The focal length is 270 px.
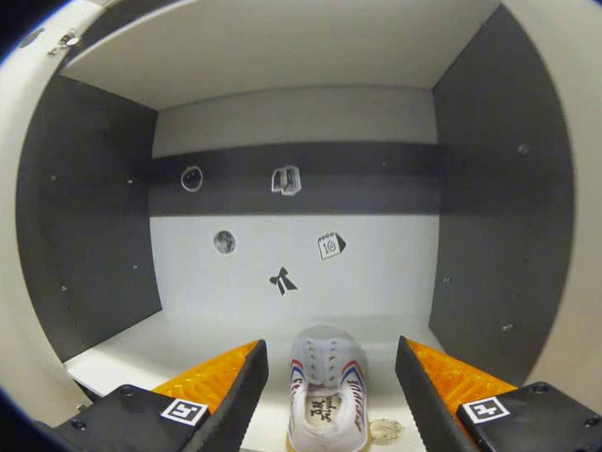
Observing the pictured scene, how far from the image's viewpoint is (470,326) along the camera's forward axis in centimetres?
22.1

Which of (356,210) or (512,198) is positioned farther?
(356,210)

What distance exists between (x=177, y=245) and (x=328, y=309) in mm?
279

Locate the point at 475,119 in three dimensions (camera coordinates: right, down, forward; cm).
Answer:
(17.5, -12.9, 20.6)

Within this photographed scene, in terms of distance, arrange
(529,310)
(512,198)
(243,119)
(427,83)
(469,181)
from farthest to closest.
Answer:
1. (243,119)
2. (427,83)
3. (469,181)
4. (512,198)
5. (529,310)

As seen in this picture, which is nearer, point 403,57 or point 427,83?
point 403,57

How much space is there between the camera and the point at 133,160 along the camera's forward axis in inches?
14.65

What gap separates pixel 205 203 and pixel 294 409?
351mm

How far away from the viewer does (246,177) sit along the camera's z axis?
390 mm

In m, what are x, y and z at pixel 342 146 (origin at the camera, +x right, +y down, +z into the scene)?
(0.057, -0.131, 0.364)

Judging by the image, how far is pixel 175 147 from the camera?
1.340 feet

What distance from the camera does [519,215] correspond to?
14.8cm

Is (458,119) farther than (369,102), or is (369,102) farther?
(369,102)

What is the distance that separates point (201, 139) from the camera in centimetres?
39.9

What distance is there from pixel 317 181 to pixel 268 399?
12.75 inches

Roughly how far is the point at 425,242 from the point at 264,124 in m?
0.317

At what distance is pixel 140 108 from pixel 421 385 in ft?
1.779

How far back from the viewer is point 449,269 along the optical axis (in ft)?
0.995

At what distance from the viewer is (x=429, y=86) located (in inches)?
12.45

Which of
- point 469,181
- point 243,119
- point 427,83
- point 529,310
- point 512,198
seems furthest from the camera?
point 243,119

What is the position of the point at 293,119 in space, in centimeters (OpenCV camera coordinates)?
(-1.5, -18.4, 37.2)

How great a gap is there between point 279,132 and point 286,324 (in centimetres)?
34.0

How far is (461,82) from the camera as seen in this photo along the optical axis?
21.7 cm
